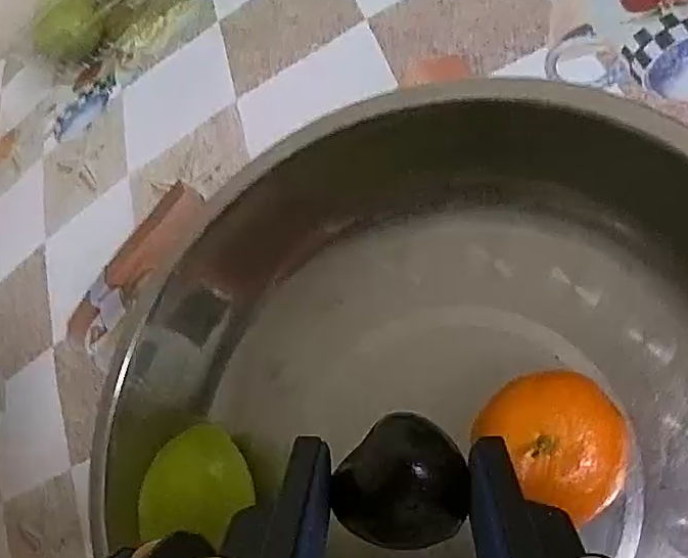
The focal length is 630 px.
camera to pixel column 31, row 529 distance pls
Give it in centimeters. 25.9
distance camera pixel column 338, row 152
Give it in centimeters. 19.6
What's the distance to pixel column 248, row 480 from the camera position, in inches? 7.5
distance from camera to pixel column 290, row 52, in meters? 0.262
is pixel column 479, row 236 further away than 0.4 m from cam Nope
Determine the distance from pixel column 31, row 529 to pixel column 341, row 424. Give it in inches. 7.1
